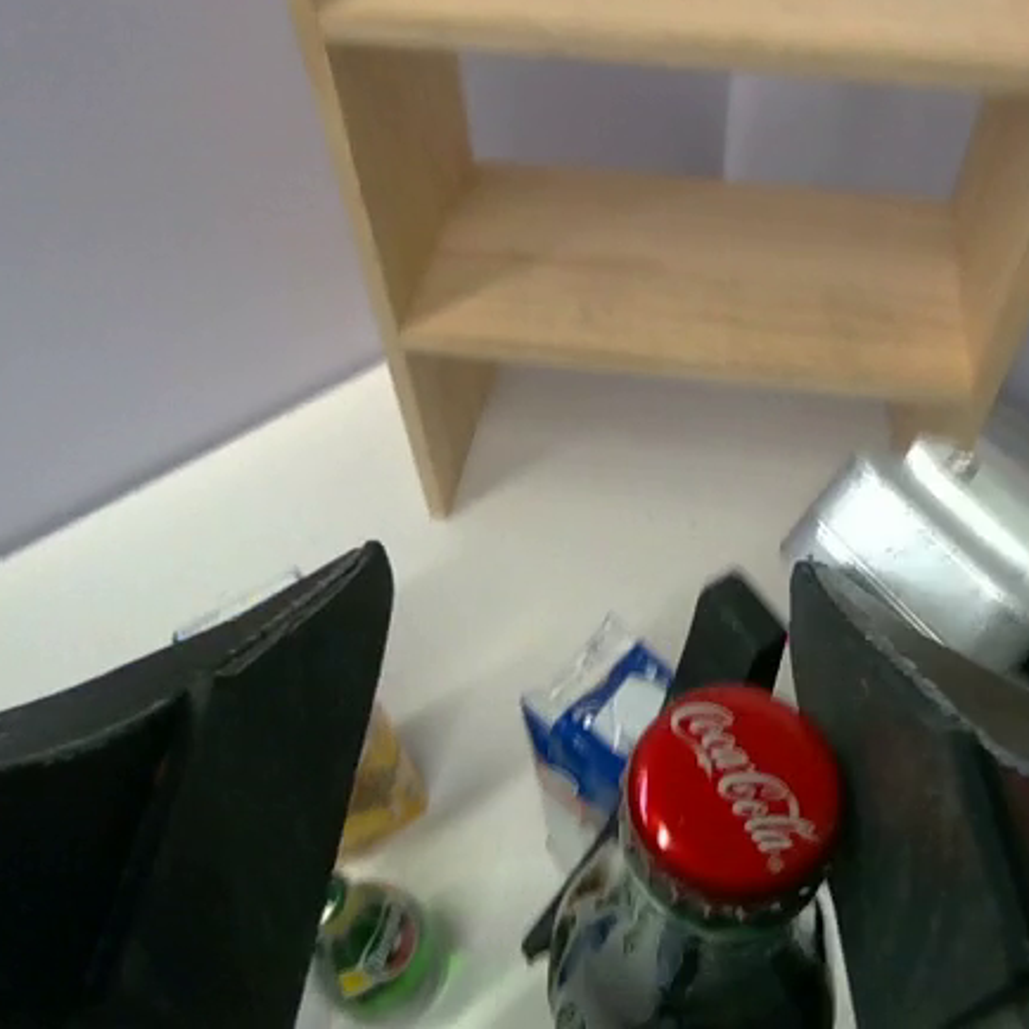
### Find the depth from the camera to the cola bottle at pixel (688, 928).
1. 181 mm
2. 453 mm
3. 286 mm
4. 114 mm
4.

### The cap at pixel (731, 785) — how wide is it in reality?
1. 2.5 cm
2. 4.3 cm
1.

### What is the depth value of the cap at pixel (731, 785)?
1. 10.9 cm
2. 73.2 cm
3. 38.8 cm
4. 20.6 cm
1.

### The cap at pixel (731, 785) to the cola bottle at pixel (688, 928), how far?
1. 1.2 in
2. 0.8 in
2.

